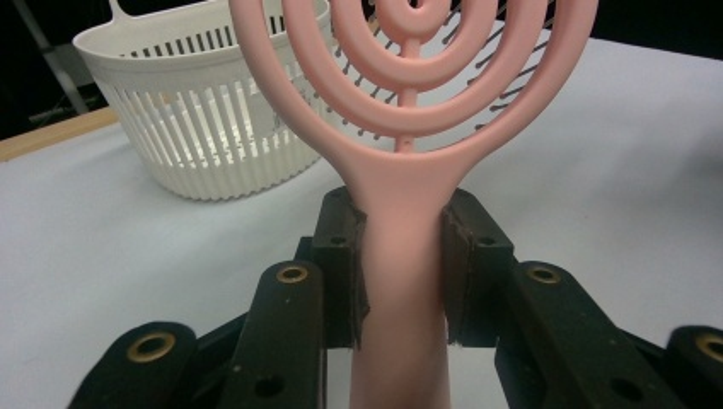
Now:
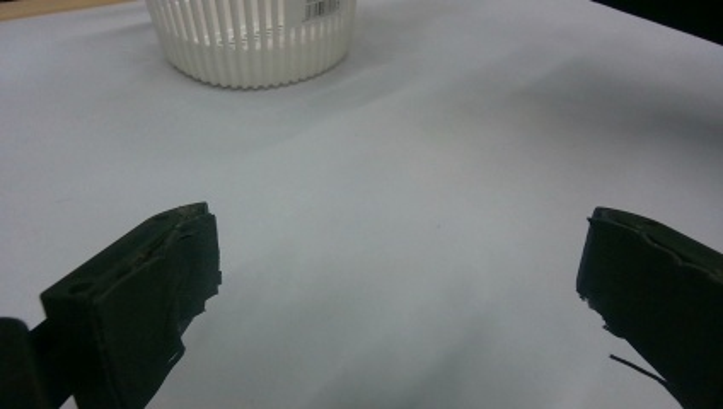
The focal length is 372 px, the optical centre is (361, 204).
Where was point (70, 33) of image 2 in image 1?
[72, 161]
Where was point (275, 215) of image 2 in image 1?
hidden
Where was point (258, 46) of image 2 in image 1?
[230, 160]
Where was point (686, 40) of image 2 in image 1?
[703, 64]
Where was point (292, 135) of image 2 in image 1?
[270, 247]
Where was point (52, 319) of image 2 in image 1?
on the gripper
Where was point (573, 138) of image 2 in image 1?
[581, 207]
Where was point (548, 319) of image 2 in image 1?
out of view
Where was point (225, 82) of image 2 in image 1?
[206, 196]
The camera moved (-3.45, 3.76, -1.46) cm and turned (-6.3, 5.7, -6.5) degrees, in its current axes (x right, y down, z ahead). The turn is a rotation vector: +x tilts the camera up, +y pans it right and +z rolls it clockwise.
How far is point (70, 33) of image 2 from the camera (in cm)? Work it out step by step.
Match in image 1: (72, 161)
Lens distortion: small
Without the rotation = (72, 161) rotated by (6.3, -5.7, 6.5) degrees = (9, 74)
Disparity in x = 9 - 70 = -61 px
Pixels from centre = 9 - 361 = -352 px
Depth = (focal length * move right - pixels from centre * move ahead) / disparity = (372 * (-3.45) - (-352) * (-1.46)) / (-61) = (-1283.4 - 513.92) / (-61) = -1797.32 / (-61) = 29.5 cm
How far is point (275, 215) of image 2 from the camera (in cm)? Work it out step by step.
Match in image 1: hidden, so can't triangulate
Depth: about 18.8 cm
